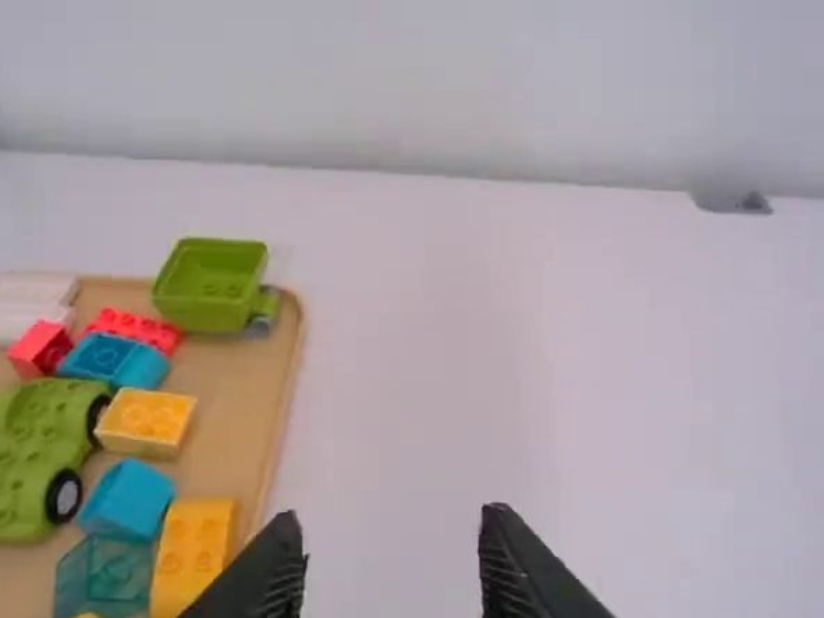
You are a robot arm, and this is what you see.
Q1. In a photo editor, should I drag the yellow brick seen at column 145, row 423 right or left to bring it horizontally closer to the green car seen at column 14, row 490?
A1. left

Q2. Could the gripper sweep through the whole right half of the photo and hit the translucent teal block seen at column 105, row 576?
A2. no

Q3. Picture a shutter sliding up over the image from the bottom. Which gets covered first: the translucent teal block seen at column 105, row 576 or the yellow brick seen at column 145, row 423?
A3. the translucent teal block

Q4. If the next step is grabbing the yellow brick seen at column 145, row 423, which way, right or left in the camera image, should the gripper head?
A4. left

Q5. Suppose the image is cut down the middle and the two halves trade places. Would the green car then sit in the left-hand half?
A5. no

